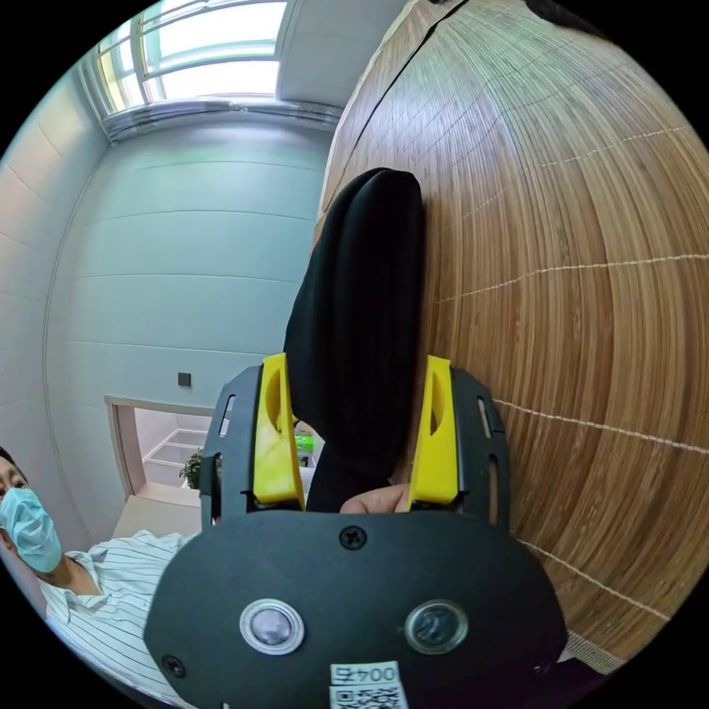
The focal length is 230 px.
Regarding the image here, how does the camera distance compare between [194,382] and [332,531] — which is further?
[194,382]

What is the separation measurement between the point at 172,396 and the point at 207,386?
43.8 cm

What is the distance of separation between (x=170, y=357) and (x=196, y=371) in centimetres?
32.2

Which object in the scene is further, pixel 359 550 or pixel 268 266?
pixel 268 266

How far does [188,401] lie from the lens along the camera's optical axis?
1.88 m

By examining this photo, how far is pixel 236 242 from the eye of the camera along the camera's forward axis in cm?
185.5

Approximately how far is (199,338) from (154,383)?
724mm

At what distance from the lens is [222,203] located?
177.4 cm

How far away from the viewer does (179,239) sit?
5.591 ft

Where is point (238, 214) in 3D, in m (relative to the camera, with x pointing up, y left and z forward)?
(1.364, 1.129, 1.831)

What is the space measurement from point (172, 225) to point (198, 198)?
0.38m

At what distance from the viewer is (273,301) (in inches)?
78.29

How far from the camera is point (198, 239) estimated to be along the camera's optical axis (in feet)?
5.77

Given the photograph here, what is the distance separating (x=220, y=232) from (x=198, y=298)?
0.66 m

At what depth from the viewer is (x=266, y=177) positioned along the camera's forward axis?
185.1 cm

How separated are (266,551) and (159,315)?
100.91 inches

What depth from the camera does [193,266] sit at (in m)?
1.77

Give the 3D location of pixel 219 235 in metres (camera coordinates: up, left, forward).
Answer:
(1.140, 1.289, 1.809)

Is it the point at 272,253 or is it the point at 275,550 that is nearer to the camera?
the point at 275,550

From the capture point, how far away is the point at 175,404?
6.044 ft

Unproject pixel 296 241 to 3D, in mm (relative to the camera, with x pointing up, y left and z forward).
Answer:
(1073, 552, 1996)
